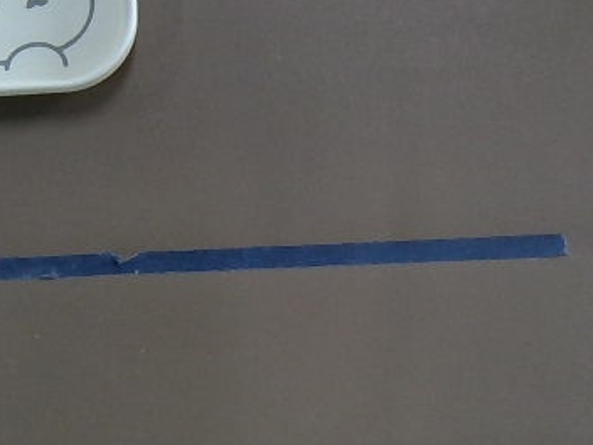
Input: I want to know how far pixel (411,255) is from pixel (474,417).
[A] 18cm [B] 29cm [C] 12cm [D] 7cm
Output: D
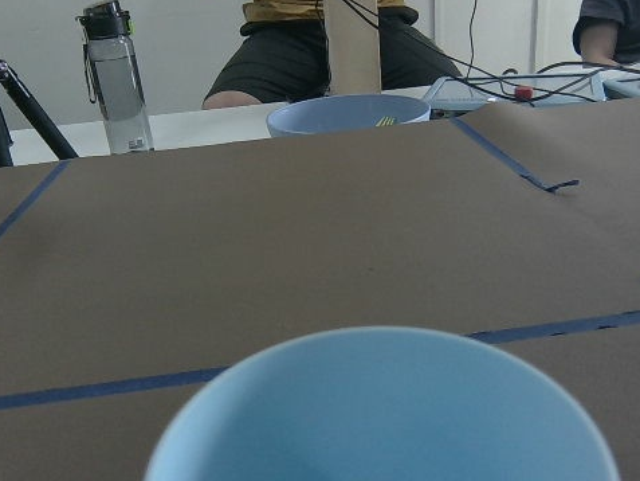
Input: I want to know how far pixel (212,359) is from pixel (120,40).
[A] 116cm [B] 76cm
Output: B
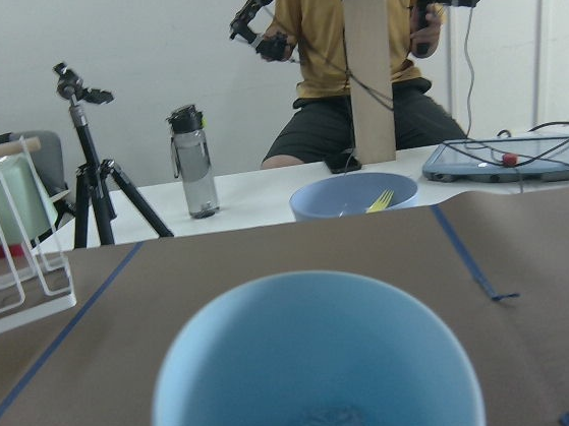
Input: I want to know how far pixel (124,358) is from pixel (77,96).
[A] 112cm [B] 52cm
Output: B
